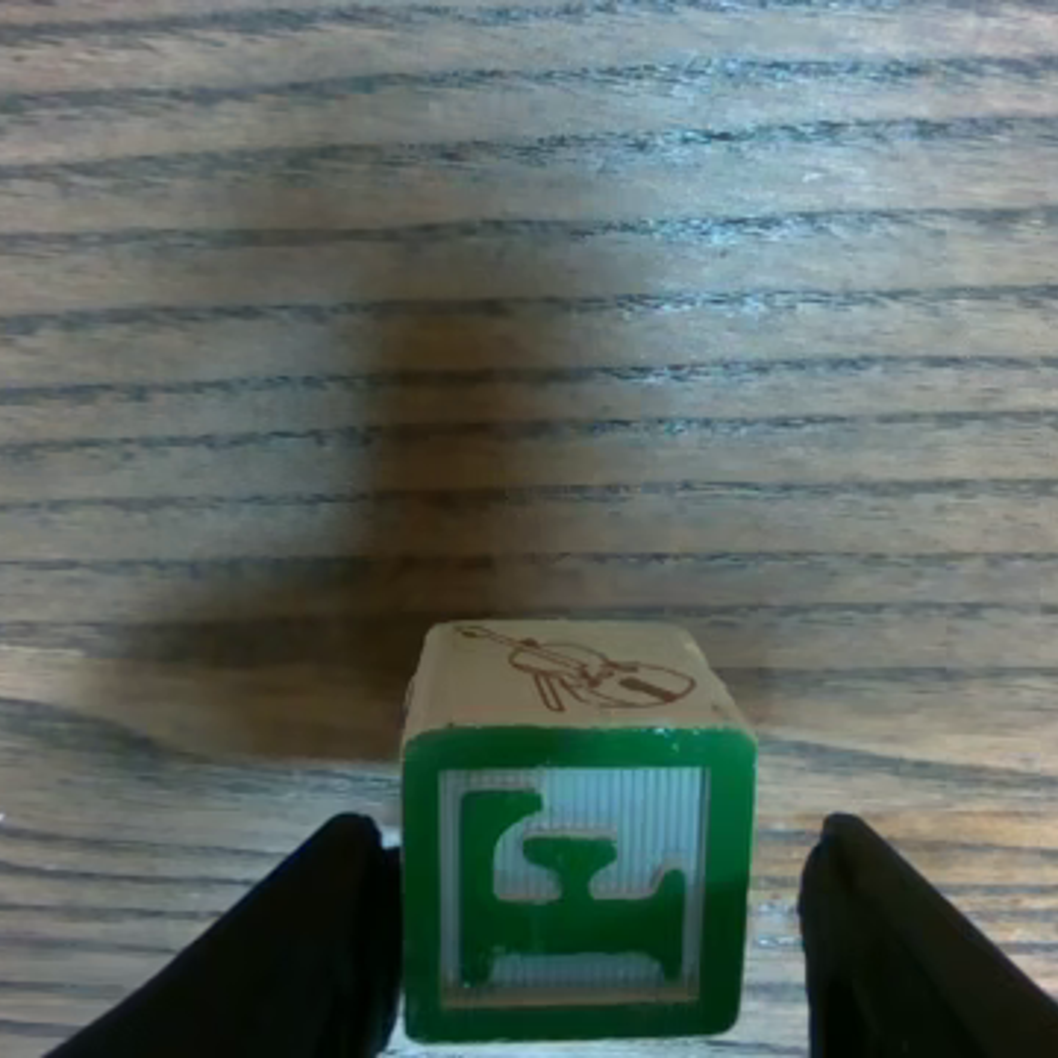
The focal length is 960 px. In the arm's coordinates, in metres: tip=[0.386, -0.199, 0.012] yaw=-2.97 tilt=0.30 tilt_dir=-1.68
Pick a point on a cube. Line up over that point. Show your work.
Cube: at (580, 753)
Spot straight below the gripper: (562, 868)
Offset right in the image ≈ 0.000 m
Offset up in the image ≈ 0.018 m
Image right, in the arm's axes = (cos(yaw), sin(yaw)) = (cos(-2.97), sin(-2.97)) = (-0.985, -0.171)
Image up, in the arm's axes = (-sin(yaw), cos(yaw)) = (0.171, -0.985)
Move = offset right × image right + offset up × image up = 0.000 × (-0.985, -0.171) + 0.018 × (0.171, -0.985) = (0.003, -0.018) m
Target = tip + move = (0.386, -0.199) + (0.003, -0.018) = (0.389, -0.217) m
Distance to move = √(0.003² + (-0.018)²) = 0.018 m
Already lined up (within 0.02 m)? 0.018 < 0.02, so yes
